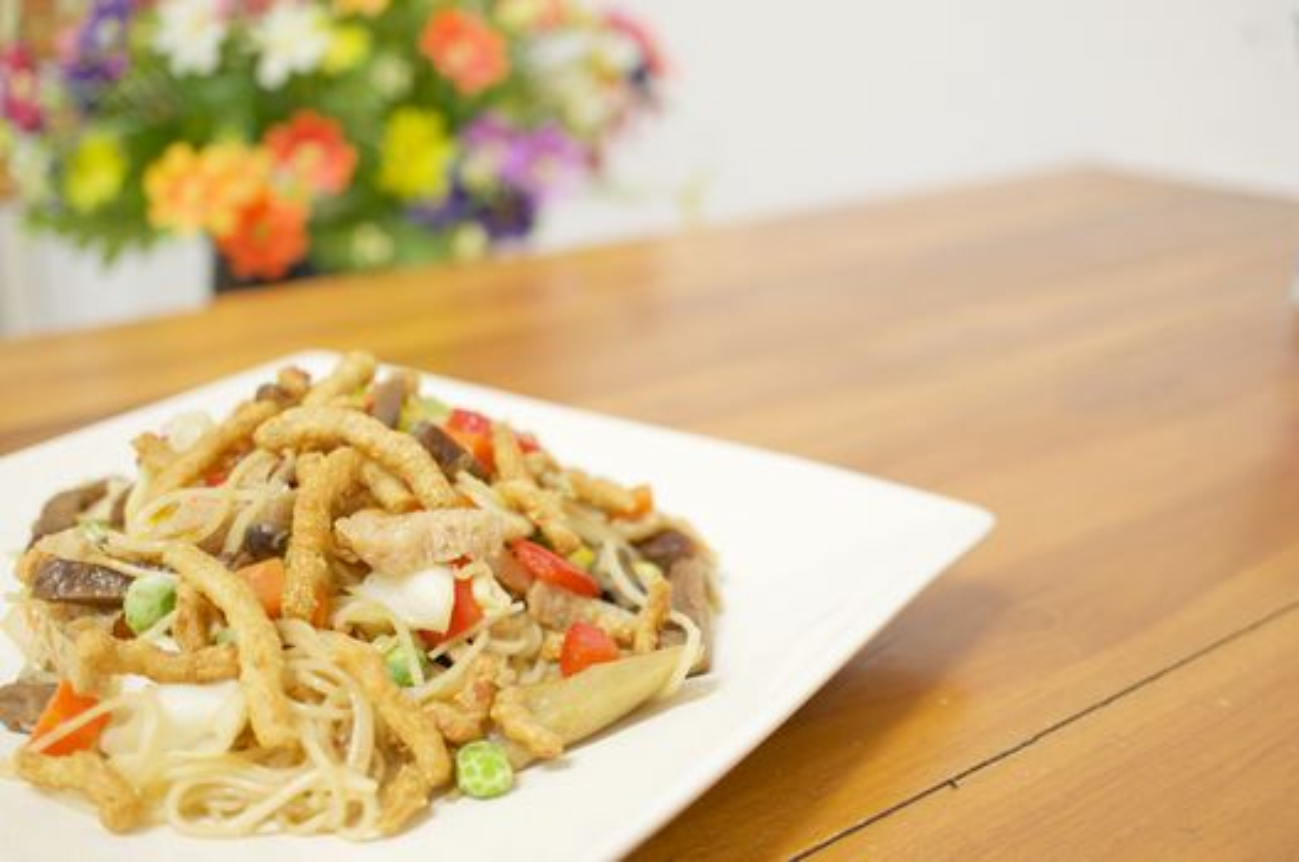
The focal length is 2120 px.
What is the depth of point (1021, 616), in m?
0.529
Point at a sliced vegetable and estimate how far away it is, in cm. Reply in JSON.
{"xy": [600, 693], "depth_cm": 45.9}
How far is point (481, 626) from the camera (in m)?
0.479
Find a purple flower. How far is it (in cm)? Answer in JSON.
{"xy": [484, 213], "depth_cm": 84.1}
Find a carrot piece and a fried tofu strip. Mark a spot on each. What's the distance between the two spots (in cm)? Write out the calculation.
Carrot piece: at (274, 589), depth ≈ 47.2 cm
Fried tofu strip: at (363, 442), depth ≈ 49.2 cm
Offset in the image plane ≈ 3.7 cm
Depth offset = 49.2 - 47.2 = 2.0 cm
Distance = √(offset in the image plane² + depth offset²) = √(3.7² + 2.0²) = 4.2 cm
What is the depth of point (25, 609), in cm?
47.6
